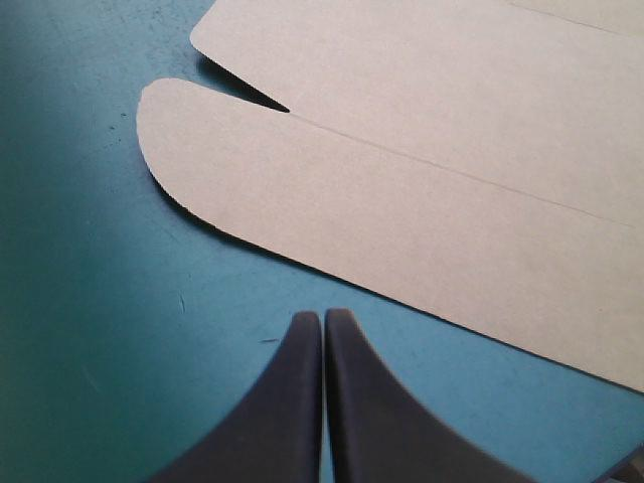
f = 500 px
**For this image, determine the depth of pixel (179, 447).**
approximately 23.0 centimetres

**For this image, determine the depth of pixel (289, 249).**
approximately 29.1 centimetres

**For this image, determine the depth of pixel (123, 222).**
approximately 29.1 centimetres

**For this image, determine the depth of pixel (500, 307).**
approximately 28.1 centimetres

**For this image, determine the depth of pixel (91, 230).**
approximately 28.7 centimetres

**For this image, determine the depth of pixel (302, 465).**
approximately 6.1 centimetres

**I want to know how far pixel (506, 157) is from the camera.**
approximately 34.3 centimetres

